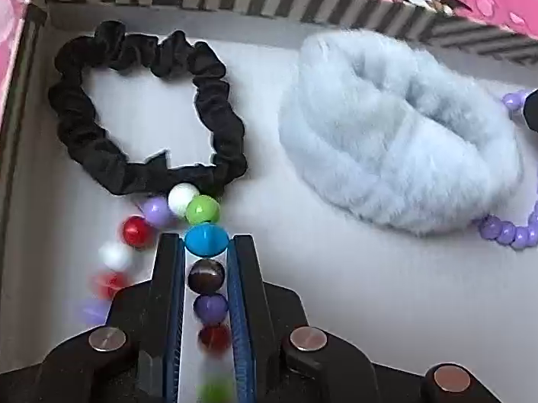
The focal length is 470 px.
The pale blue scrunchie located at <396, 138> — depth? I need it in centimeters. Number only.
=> 13.1
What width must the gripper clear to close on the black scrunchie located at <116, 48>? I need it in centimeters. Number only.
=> 5.9
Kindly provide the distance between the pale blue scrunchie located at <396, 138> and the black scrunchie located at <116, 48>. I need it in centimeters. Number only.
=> 9.7
